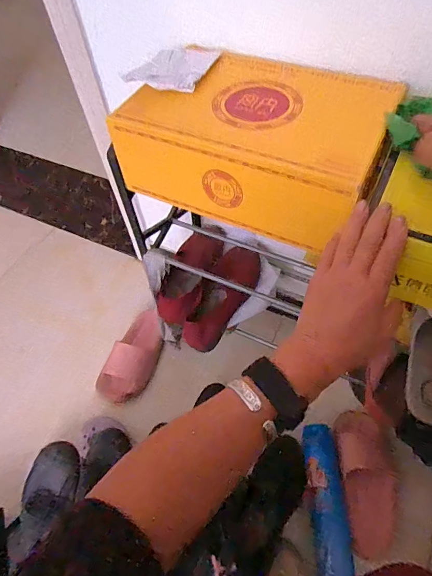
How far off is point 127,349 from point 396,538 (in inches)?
26.37

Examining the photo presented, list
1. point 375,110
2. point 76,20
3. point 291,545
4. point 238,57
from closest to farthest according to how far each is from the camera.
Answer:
point 375,110 → point 238,57 → point 76,20 → point 291,545

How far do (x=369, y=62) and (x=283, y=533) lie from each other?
0.911 metres

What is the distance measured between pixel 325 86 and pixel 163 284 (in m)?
0.427

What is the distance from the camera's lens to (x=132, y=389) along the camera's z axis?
2.939ft

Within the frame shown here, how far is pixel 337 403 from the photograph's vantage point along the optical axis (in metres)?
0.949

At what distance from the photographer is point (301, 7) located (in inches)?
29.06

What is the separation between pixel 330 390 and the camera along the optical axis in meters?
0.965

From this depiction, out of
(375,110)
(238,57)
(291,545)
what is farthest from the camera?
(291,545)

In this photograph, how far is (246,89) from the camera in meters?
0.485

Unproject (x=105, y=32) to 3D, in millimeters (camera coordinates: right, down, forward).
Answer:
(-191, -444, 668)

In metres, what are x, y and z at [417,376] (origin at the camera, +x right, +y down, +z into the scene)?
(0.278, 0.123, 0.529)

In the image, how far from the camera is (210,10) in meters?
0.738

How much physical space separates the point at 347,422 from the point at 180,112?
2.208 ft

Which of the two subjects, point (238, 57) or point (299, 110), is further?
point (238, 57)

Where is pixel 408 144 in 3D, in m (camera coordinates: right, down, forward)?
(0.205, -0.153, 0.407)

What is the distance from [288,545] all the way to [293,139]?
0.689 m

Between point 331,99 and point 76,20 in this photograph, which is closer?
point 331,99

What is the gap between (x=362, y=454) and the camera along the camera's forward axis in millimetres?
770

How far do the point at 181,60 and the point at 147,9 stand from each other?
0.257 meters

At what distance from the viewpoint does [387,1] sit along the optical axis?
69.0 centimetres

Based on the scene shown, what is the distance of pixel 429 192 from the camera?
15.46 inches

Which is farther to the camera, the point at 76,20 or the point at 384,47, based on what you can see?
the point at 384,47
